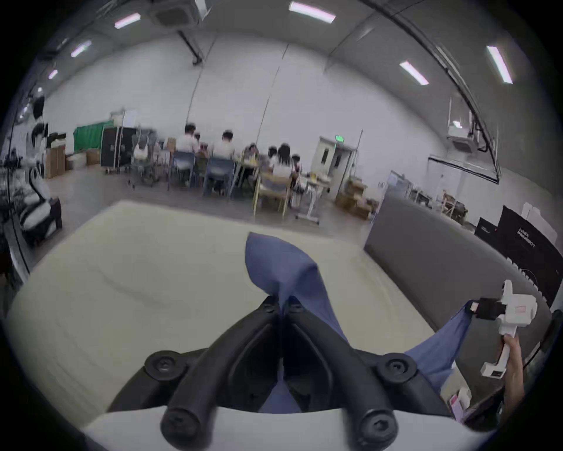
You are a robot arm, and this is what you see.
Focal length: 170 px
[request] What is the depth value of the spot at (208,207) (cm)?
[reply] 252.8cm
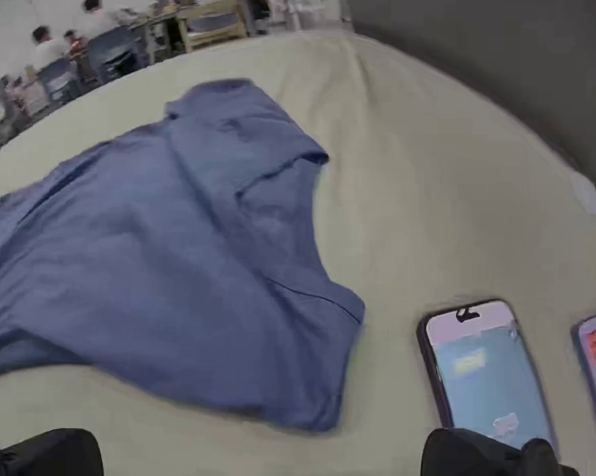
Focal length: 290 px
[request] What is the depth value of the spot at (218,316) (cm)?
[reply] 19.5cm
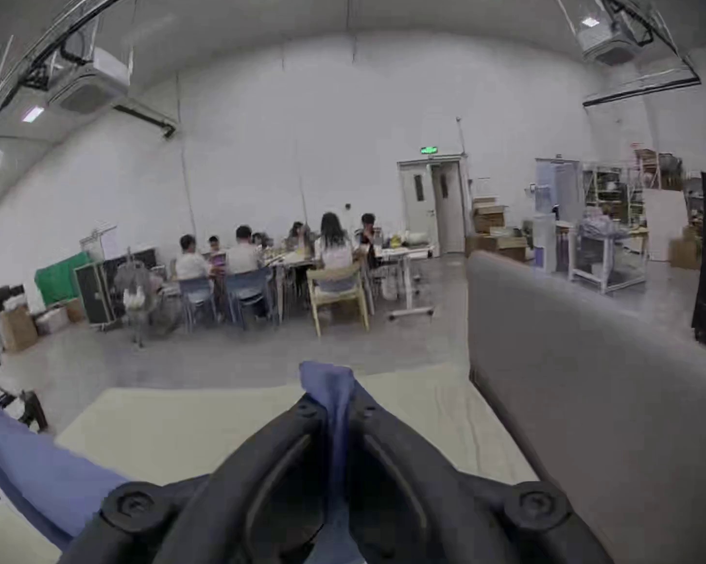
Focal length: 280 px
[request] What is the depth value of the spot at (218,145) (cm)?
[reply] 509.7cm
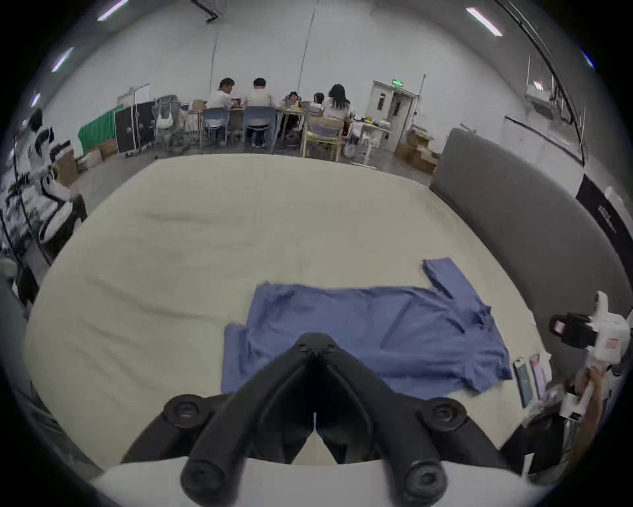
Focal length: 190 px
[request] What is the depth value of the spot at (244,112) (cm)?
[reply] 203.2cm
